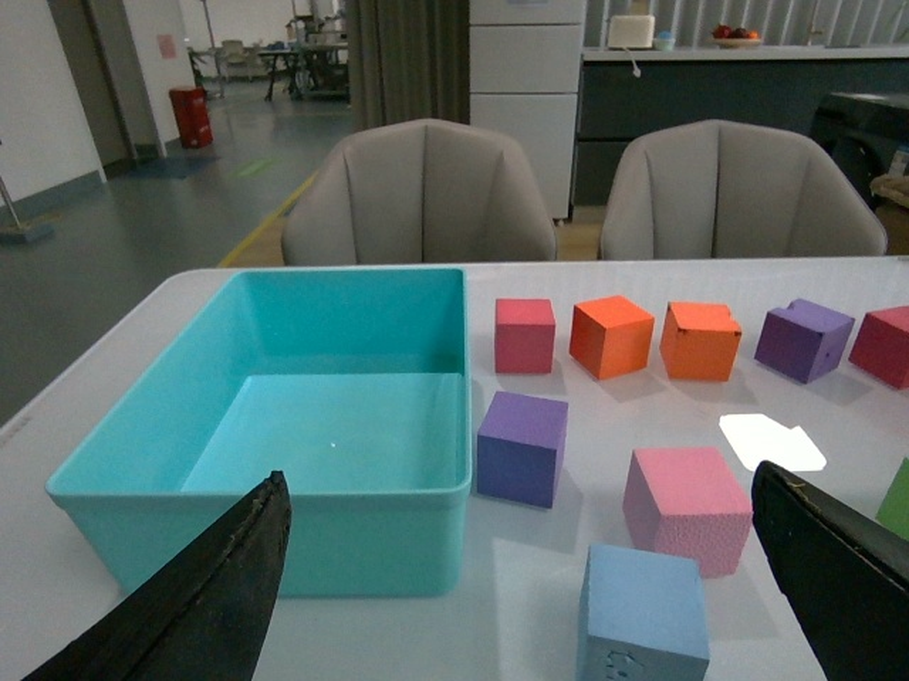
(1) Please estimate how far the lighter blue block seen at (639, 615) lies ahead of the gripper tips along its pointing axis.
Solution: around 0.102 metres
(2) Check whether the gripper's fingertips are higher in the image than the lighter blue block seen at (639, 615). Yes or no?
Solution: yes
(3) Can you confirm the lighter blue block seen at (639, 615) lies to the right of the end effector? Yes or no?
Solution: yes
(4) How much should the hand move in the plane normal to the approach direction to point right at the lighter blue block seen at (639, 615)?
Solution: right: 0.085 metres, down: 0.189 metres
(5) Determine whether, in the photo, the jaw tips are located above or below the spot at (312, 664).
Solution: above
